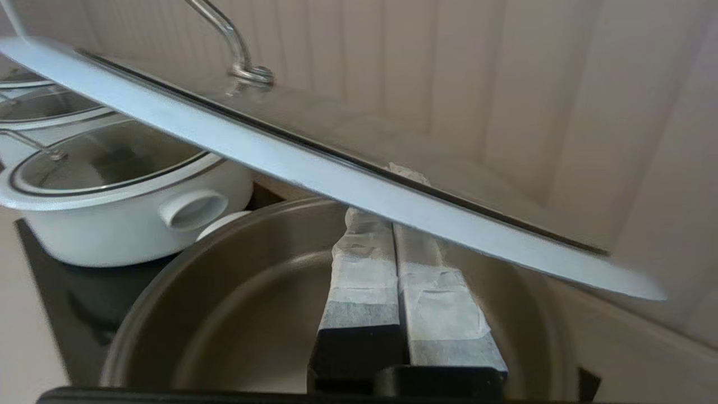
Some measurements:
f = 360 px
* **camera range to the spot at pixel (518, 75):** 33.0 centimeters
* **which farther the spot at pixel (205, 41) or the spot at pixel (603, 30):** the spot at pixel (205, 41)
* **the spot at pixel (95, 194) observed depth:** 42.1 centimeters
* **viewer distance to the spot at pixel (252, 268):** 35.6 centimeters
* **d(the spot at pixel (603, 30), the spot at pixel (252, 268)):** 36.9 centimeters
